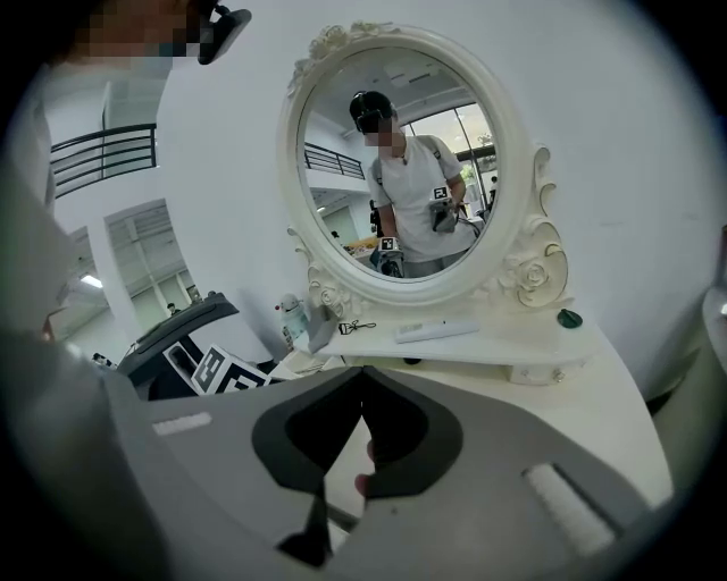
- How far is the surface at 320,144 from where the picture was taken? Answer in a sentence.
- In camera coordinates, the surface at 320,144 has a depth of 330.8 cm.
- How far does the surface at 473,292 lie from the point of view of this shot? Answer in a sentence.
- In camera coordinates, the surface at 473,292 has a depth of 32.8 cm.
- Work out which of the surface at 258,198 and the surface at 348,149 is closer to the camera. Answer in a sentence.
- Weighing the surface at 258,198 against the surface at 348,149 for camera distance, the nearer is the surface at 258,198.
- Let me check the distance from the surface at 333,340 to the surface at 516,244. Answer in a sentence.
- The estimated distance from the surface at 516,244 to the surface at 333,340 is 47.2 cm.
